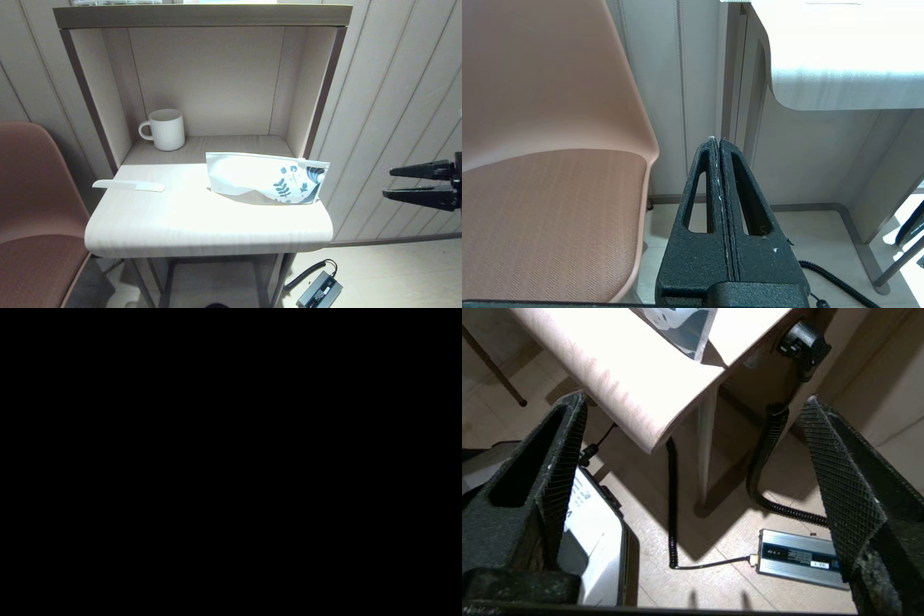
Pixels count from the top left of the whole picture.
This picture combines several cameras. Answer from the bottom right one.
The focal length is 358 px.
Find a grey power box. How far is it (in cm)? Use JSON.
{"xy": [797, 557], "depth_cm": 90.7}
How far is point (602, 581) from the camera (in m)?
0.72
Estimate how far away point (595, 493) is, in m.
0.78
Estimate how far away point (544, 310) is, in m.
0.29
